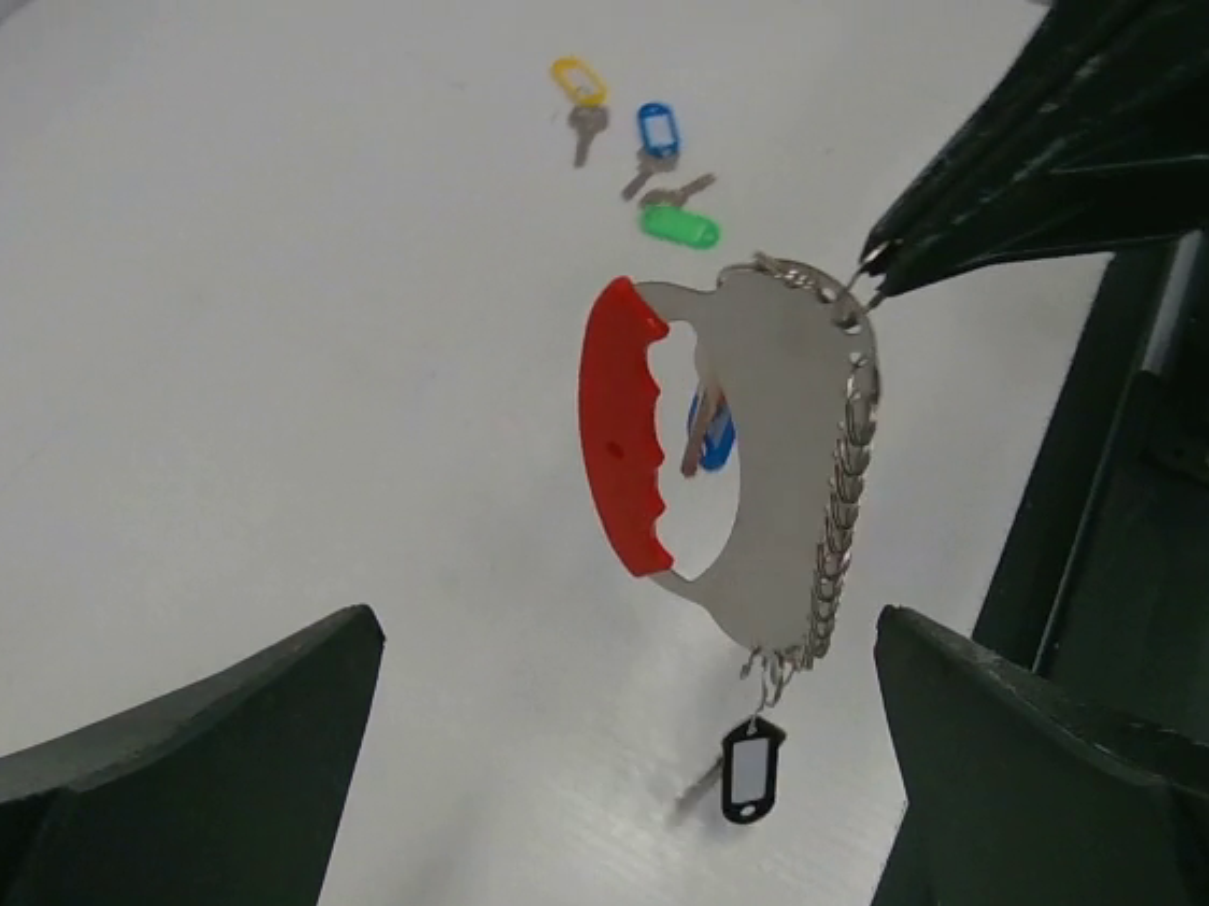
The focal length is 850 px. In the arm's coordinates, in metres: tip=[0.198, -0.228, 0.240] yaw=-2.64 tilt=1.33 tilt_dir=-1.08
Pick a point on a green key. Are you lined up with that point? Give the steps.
Green key: at (674, 224)
Going straight down, the gripper lands at: (599, 804)
Gap right in the image: about 0.038 m
Gap up in the image: about 0.325 m
Image right, in the arm's axes = (cos(yaw), sin(yaw)) = (cos(-2.64), sin(-2.64)) = (-0.877, -0.481)
Image up, in the arm's axes = (-sin(yaw), cos(yaw)) = (0.481, -0.877)
Move = gap right * image right + gap up * image up = 0.038 * (-0.877, -0.481) + 0.325 * (0.481, -0.877) = (0.123, -0.303) m
Target = tip + move = (0.198, -0.228) + (0.123, -0.303) = (0.321, -0.531) m
Length of the move = sqrt(0.123^2 + (-0.303)^2) = 0.327 m
Lined up (within 0.02 m)? 0.327 >= 0.02, so no
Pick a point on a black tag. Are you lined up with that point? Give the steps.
Black tag: at (754, 743)
Going straight down, the gripper lands at: (599, 804)
Gap right in the image: about 0.061 m
Gap up in the image: about 0.020 m
Image right, in the arm's axes = (cos(yaw), sin(yaw)) = (cos(-2.64), sin(-2.64)) = (-0.877, -0.481)
Image up, in the arm's axes = (-sin(yaw), cos(yaw)) = (0.481, -0.877)
Move = gap right * image right + gap up * image up = 0.061 * (-0.877, -0.481) + 0.020 * (0.481, -0.877) = (-0.044, -0.047) m
Target = tip + move = (0.198, -0.228) + (-0.044, -0.047) = (0.154, -0.275) m
Length of the move = sqrt((-0.044)^2 + (-0.047)^2) = 0.064 m
Lined up (within 0.02 m)? 0.064 >= 0.02, so no
